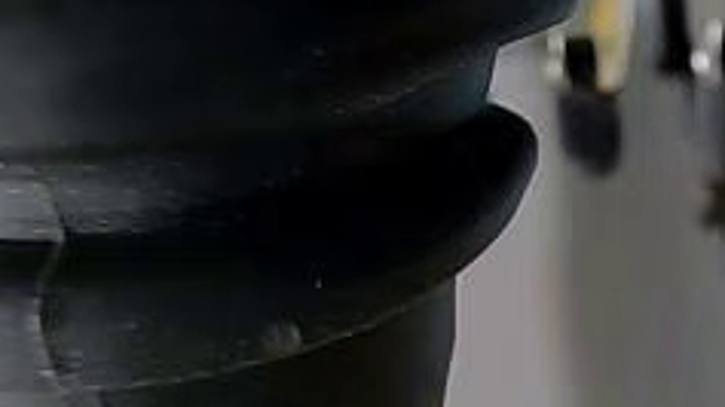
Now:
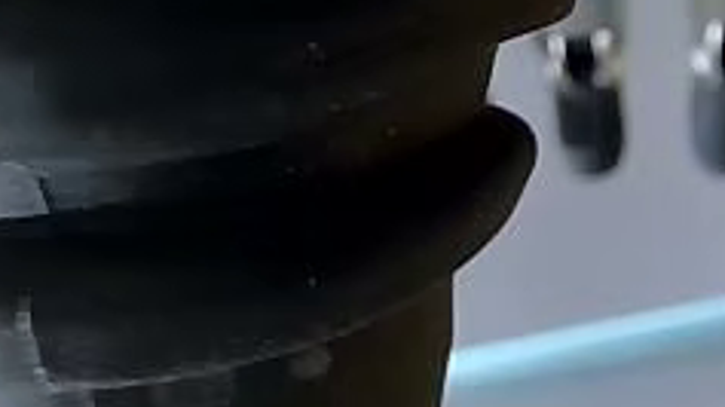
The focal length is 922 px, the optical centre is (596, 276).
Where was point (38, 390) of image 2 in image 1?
on the gripper
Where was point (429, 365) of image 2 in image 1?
on the gripper
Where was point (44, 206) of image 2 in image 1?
on the gripper
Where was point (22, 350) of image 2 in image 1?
on the gripper
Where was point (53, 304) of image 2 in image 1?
on the gripper
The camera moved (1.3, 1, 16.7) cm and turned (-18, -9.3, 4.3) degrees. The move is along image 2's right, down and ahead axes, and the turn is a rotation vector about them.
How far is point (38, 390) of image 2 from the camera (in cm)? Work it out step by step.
Same point in image 1: it moves with the camera, so can't triangulate
Depth by eye ≈ 6.2 cm
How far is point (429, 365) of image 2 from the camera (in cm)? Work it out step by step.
Same point in image 1: it moves with the camera, so can't triangulate
Depth by eye ≈ 7.9 cm
